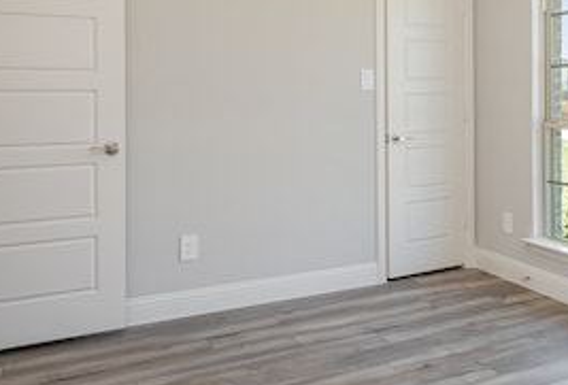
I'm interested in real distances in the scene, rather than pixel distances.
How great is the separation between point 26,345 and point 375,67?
2373 mm

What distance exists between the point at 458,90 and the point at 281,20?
1339mm

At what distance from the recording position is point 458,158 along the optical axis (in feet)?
14.5

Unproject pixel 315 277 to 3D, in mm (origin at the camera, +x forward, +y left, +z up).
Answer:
(4127, -221, -502)

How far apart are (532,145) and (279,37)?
1.69m

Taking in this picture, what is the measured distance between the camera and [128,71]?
3.64 m

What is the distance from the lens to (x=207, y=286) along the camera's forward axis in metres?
3.93

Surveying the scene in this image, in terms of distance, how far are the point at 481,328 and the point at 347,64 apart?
1.76 meters

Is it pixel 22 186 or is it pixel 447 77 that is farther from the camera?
pixel 447 77

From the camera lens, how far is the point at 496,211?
427 centimetres

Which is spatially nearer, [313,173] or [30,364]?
[30,364]

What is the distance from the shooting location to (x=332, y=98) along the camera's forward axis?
4.04m

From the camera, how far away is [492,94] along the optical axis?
165 inches

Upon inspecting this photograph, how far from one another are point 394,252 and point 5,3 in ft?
8.45

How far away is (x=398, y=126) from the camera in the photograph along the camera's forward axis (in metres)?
4.23

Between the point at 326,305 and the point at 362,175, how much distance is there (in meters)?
0.83

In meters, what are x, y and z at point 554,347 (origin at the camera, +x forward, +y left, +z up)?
(3.04, -1.29, -0.74)

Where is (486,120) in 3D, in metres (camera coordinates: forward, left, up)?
(4.28, -1.38, 0.49)

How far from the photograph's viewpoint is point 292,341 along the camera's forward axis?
11.2 ft

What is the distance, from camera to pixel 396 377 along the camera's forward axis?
2899 millimetres

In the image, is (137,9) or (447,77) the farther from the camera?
(447,77)
